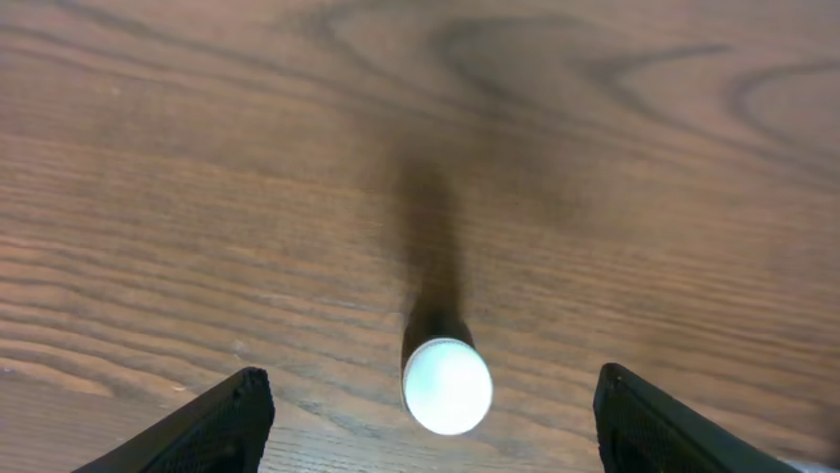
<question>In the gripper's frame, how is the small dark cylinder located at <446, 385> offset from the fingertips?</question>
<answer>right 0.9 cm; down 3.5 cm; forward 3.6 cm</answer>
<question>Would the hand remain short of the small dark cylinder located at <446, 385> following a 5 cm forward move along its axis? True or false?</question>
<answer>false</answer>
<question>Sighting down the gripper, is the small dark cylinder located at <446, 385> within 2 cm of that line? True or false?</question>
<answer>false</answer>
